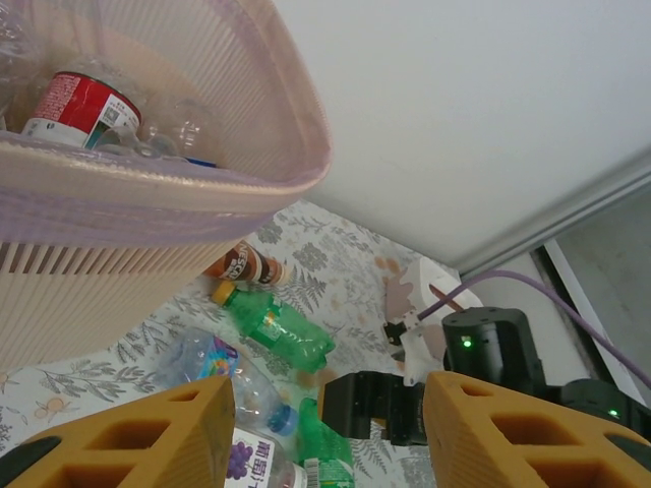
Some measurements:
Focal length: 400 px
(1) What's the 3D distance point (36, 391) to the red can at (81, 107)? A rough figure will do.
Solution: ~242 millimeters
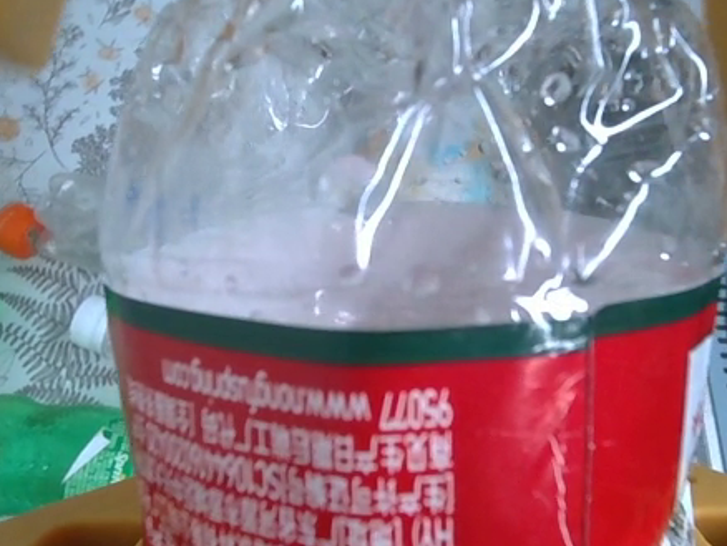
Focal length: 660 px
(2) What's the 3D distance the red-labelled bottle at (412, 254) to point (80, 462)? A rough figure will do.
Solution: ~324 millimeters
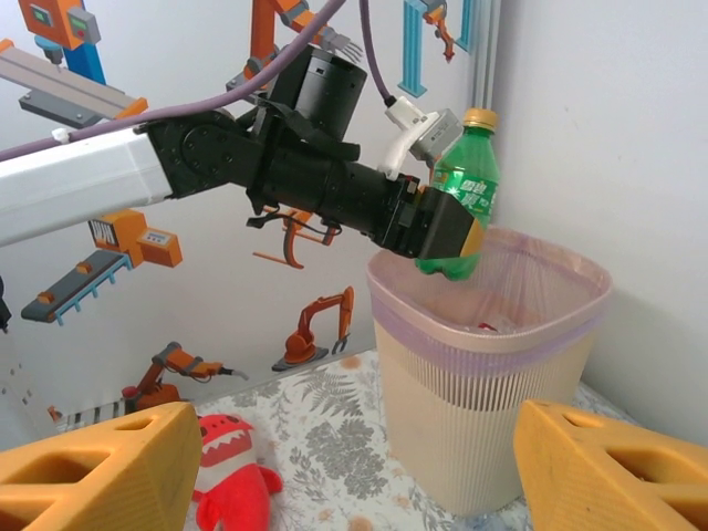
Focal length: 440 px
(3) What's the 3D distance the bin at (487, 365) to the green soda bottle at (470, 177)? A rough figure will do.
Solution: ~180 millimeters
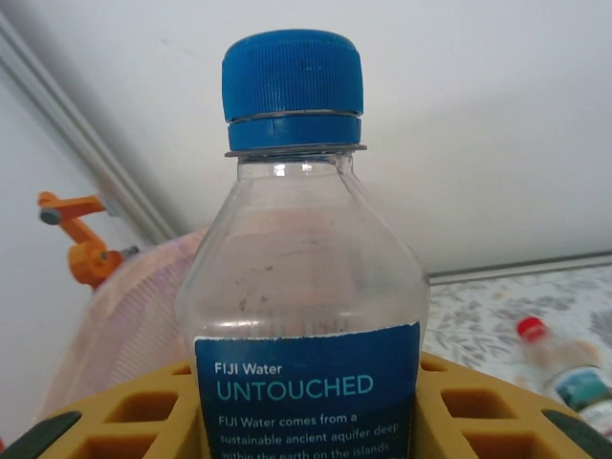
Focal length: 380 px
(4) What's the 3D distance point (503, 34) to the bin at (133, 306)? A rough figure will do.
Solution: ~476 millimeters
